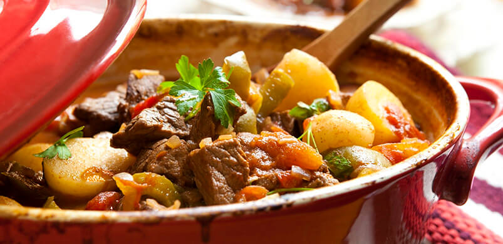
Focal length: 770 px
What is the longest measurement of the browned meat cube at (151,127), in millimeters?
39 millimeters

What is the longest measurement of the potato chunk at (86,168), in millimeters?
47 millimeters

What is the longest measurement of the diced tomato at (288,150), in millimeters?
36 millimeters

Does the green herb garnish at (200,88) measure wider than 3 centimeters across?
yes

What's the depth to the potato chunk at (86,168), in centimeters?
41.1 centimeters

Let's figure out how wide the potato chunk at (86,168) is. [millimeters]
31 millimeters

